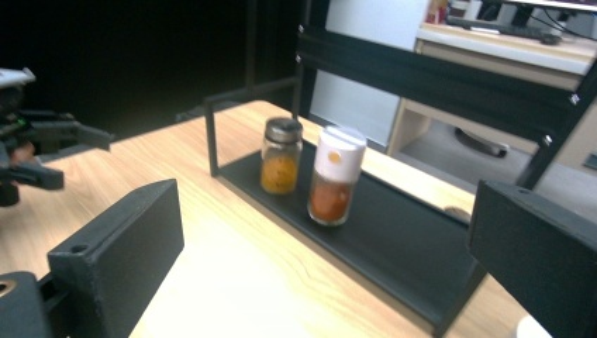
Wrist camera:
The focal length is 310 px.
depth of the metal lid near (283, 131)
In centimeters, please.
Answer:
41.6 centimeters
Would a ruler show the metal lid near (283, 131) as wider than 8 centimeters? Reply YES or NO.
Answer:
NO
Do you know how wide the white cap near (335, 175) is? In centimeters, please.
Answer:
5.4 centimeters
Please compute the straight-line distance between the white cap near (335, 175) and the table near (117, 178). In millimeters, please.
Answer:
380 millimeters
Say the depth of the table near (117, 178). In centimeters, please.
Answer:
51.2 centimeters
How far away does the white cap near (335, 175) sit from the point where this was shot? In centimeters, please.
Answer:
35.6 centimeters
